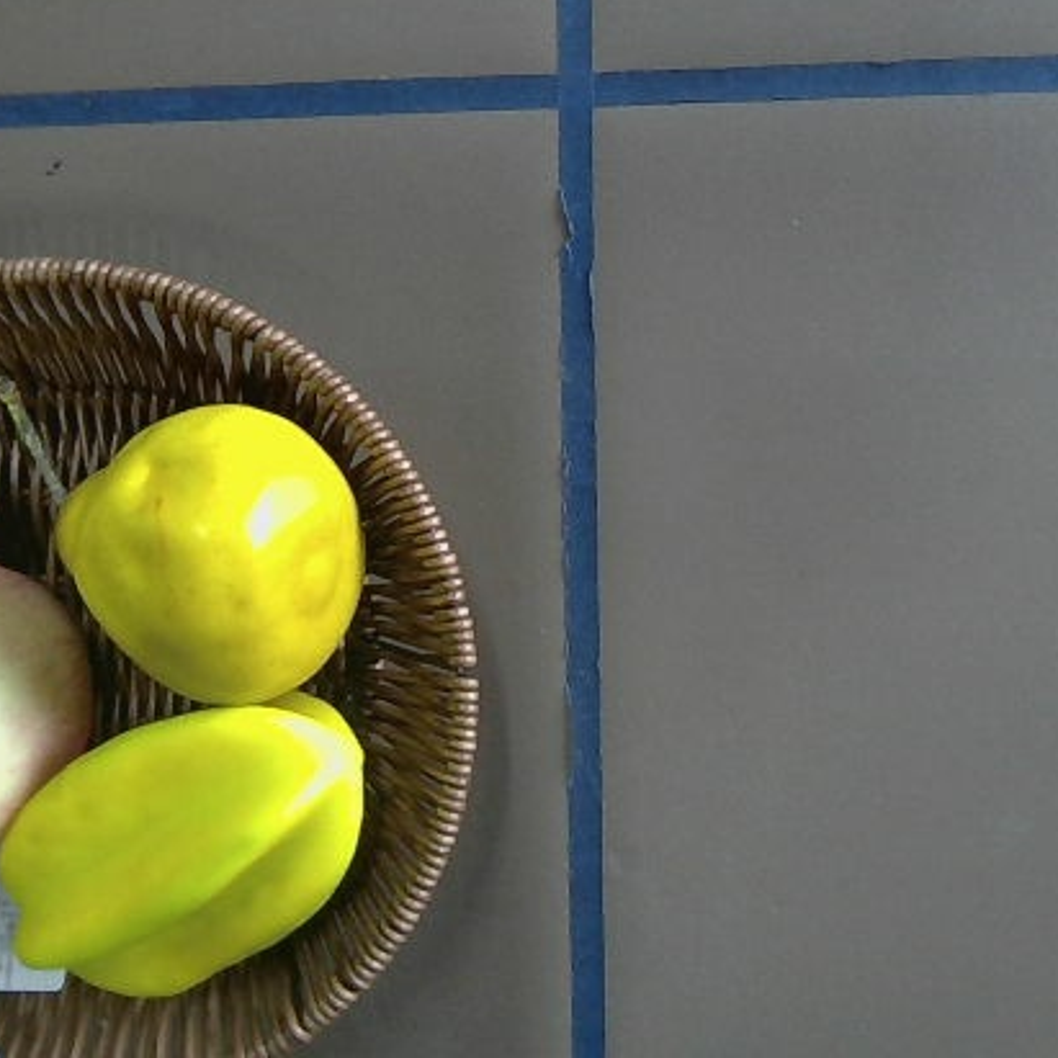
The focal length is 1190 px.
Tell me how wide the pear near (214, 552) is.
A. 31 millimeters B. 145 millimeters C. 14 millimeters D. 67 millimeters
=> D
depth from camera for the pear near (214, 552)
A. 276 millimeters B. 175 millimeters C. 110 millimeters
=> A
